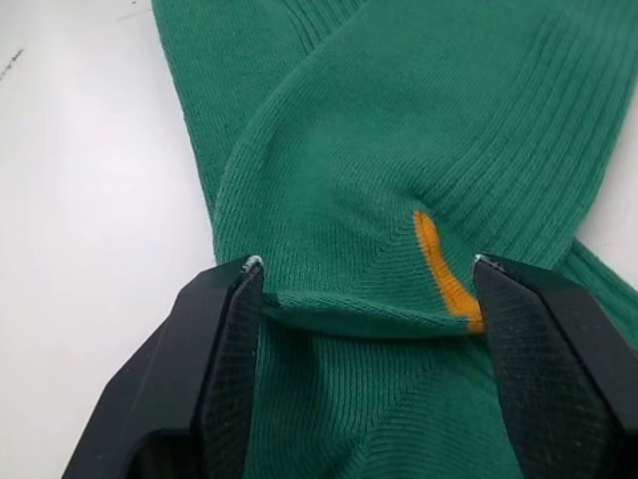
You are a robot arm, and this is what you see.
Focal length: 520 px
The range from the camera to the spot at (497,210) is 11.0 cm.
Measured from the camera, the spot at (586,386) is 6.1 cm away.
Straight-line distance, the spot at (586,386) to the spot at (497,210): 5.5 cm.
The spot at (455,220) and the spot at (165,370) differ in depth, and the closer of them is the spot at (165,370).
From the viewpoint of this photo, the spot at (549,100) is 12.2 cm away.
